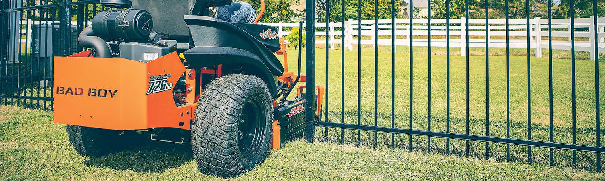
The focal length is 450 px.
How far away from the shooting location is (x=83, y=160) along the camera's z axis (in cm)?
412

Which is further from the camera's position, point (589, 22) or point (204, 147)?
point (589, 22)

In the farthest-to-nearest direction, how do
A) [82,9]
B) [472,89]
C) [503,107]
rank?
[472,89] → [503,107] → [82,9]

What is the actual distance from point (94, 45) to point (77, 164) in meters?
1.26

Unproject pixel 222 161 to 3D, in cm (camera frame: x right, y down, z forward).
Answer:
(-62, 55, 351)

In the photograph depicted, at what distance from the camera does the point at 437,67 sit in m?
12.5

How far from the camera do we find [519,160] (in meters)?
4.32

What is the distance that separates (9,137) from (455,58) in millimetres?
12774

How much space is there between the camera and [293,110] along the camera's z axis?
4.62m

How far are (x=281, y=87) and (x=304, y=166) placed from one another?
50.8 inches

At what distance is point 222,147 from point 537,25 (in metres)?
15.6

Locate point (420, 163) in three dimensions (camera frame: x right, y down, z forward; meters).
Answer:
(1.09, 0.67, 4.14)

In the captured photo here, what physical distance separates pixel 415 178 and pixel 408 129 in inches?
30.4

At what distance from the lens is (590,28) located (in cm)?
1466

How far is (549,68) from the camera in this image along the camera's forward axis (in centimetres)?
375

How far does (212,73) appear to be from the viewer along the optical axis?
399cm

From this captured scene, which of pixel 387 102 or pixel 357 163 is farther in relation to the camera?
pixel 387 102

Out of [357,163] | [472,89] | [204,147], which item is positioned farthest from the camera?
[472,89]

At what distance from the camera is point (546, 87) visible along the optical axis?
9.20 metres

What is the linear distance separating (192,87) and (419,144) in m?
2.56

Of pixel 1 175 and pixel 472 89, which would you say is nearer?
pixel 1 175

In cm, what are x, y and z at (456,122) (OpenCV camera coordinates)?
(207, 44, 606)

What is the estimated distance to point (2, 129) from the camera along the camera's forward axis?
17.7 ft
